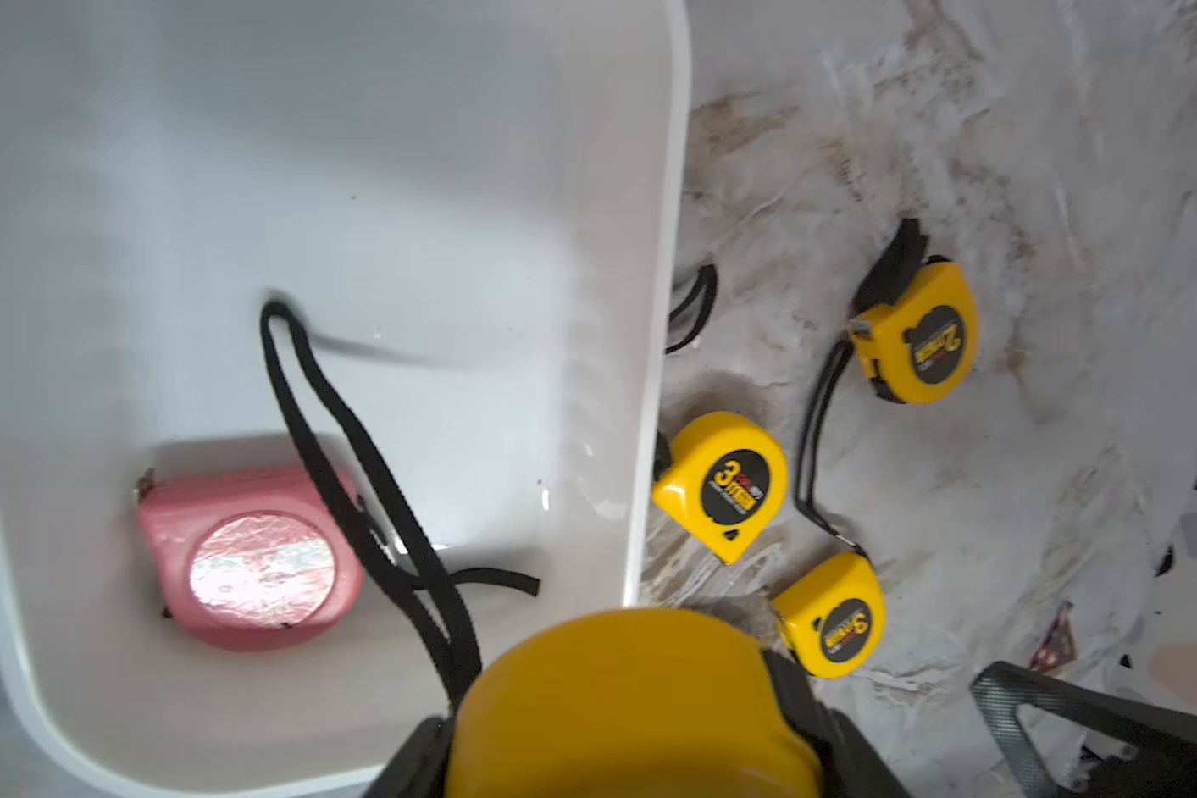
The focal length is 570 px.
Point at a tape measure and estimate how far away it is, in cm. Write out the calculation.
Pixel: (721, 468)
Endpoints: (675, 437), (771, 520)
Apparent span = √((771 − 675)² + (520 − 437)²) = 127 px
Physical span ≈ 5.9 cm
Distance = focal length × physical span / apparent span = 570 × 5.9 / 127 = 26.5 cm
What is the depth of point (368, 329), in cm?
19.9
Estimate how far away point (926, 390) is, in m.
0.276
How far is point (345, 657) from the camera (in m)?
0.214
